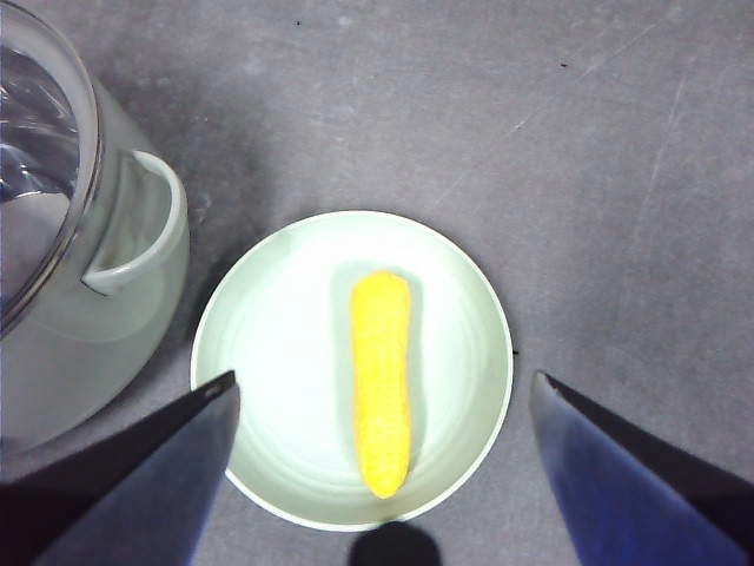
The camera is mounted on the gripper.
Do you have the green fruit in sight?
No.
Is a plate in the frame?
Yes.
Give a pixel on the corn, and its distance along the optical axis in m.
<383, 383>, 0.316 m
